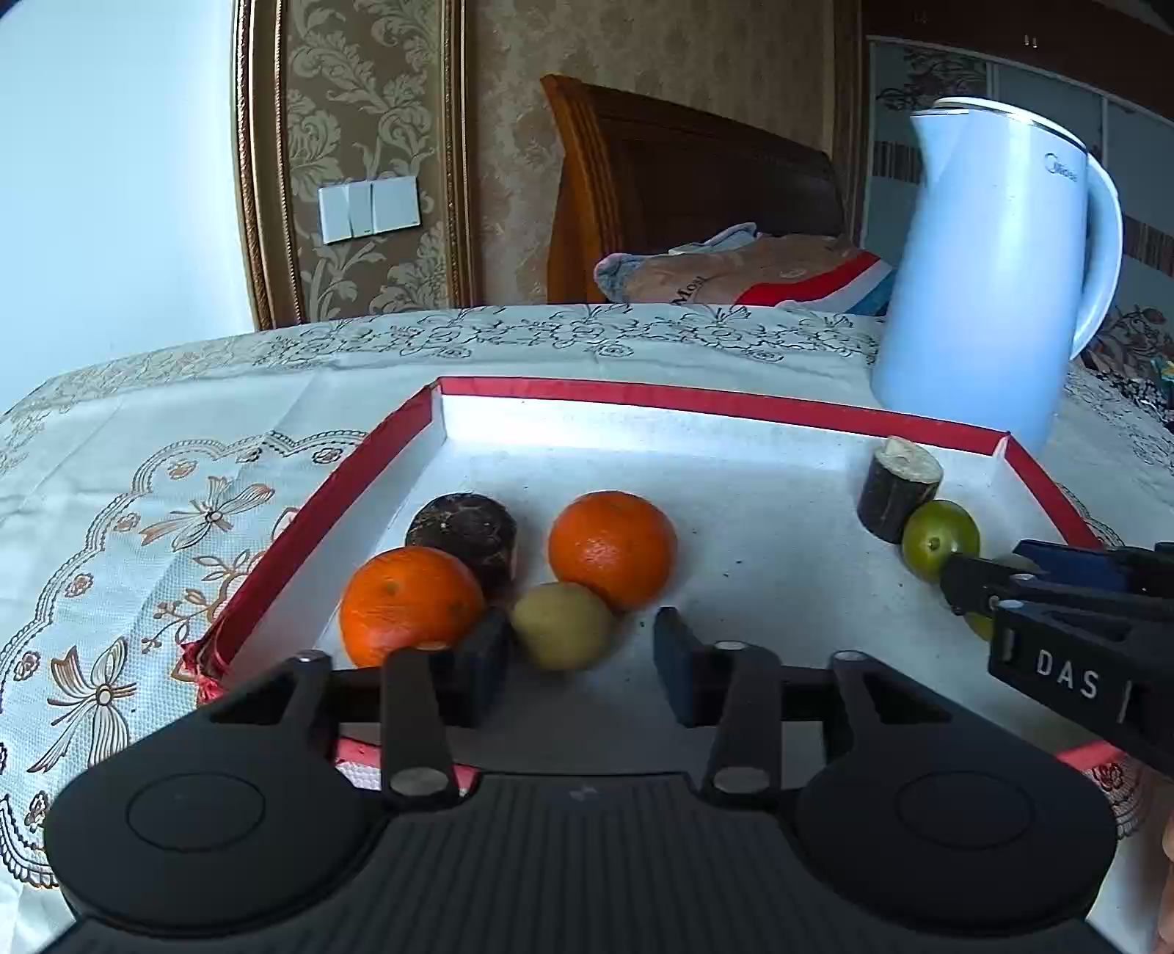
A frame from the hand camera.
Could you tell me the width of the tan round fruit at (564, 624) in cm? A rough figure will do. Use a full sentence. The true width of the tan round fruit at (564, 624) is 3 cm.
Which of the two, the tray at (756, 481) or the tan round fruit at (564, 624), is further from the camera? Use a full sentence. Of the tray at (756, 481) and the tan round fruit at (564, 624), the more remote from the camera is the tray.
